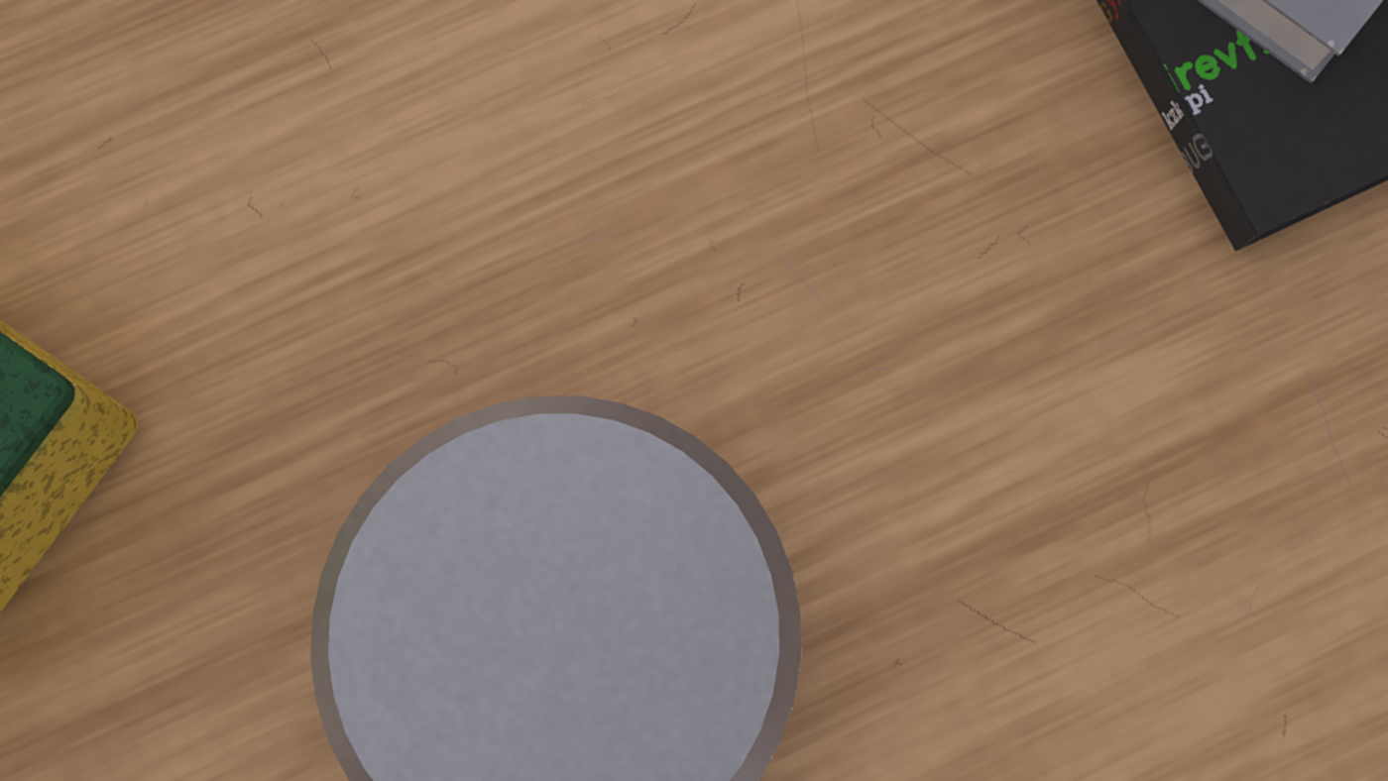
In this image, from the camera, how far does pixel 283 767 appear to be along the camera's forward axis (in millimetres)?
298

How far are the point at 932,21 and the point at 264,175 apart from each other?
5.56 inches

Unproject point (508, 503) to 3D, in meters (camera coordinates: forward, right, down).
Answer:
(0.273, -0.032, 0.020)

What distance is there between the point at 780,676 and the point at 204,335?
0.14 m

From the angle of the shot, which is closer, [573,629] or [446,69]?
[573,629]

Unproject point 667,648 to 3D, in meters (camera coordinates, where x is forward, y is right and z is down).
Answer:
(0.268, -0.004, 0.044)

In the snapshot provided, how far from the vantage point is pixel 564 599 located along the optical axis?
270 millimetres

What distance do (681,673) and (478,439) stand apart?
0.05m

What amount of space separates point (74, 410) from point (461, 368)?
7.2 cm

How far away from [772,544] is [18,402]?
13.3 cm

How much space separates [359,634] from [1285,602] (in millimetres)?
175

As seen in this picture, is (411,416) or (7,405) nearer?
(7,405)

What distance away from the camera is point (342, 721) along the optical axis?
26.6 cm

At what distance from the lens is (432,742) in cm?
26.5

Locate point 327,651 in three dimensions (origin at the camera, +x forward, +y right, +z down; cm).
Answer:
(26.8, -6.2, 4.4)

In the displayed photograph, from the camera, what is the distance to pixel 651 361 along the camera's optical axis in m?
0.31

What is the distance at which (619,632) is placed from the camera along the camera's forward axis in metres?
0.27

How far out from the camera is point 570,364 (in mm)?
313

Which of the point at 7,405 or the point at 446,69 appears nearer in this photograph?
the point at 7,405

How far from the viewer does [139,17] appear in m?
0.33

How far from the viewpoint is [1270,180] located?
0.31 meters
